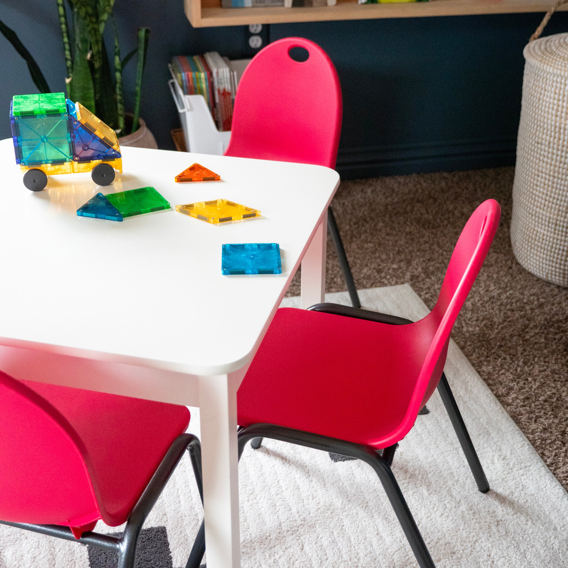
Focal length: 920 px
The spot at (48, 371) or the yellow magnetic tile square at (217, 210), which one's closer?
the spot at (48, 371)

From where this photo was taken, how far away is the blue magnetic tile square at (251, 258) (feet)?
3.9 ft

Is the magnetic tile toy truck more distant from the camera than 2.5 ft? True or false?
true

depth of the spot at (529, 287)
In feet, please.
6.3 ft

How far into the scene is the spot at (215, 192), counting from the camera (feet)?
4.4 ft

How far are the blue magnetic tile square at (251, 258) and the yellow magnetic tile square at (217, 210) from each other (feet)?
0.4 ft

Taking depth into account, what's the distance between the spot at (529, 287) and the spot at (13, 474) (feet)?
4.0 ft

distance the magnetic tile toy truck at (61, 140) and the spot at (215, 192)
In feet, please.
0.8 ft

